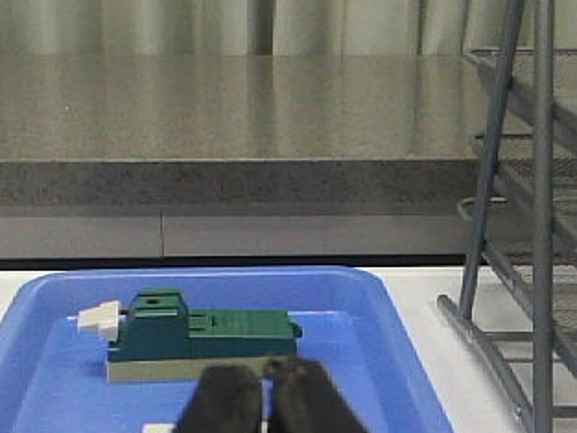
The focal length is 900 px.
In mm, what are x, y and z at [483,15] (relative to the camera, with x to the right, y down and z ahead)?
(287, -296, 1345)

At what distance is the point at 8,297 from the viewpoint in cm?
70.4

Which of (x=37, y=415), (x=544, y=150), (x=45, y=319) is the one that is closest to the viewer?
(x=544, y=150)

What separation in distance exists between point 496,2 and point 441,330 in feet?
2.683

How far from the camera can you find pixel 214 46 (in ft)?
4.423

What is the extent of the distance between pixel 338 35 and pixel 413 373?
906 millimetres

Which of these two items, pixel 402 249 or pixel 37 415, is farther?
pixel 402 249

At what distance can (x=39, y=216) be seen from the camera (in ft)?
2.458

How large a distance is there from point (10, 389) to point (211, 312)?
0.455 ft

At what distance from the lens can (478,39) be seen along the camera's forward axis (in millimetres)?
1358

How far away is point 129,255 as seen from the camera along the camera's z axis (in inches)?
30.33

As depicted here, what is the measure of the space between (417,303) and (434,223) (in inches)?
3.61

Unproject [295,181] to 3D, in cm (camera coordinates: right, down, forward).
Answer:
(0.6, -2.9, 74.9)

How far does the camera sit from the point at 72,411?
0.539 metres

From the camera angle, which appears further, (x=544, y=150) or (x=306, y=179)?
(x=306, y=179)

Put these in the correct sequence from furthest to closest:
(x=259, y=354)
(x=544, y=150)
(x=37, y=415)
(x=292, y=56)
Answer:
(x=292, y=56), (x=259, y=354), (x=37, y=415), (x=544, y=150)

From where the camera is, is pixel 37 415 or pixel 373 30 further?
pixel 373 30

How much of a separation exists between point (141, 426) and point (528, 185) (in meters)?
0.264

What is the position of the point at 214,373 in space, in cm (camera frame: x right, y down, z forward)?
(-1.0, 2.0, 11.6)

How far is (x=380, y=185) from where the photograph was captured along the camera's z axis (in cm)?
75.3

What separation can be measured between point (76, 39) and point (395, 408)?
3.188ft

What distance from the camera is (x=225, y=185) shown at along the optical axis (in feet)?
2.452

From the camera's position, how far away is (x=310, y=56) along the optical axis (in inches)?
52.76
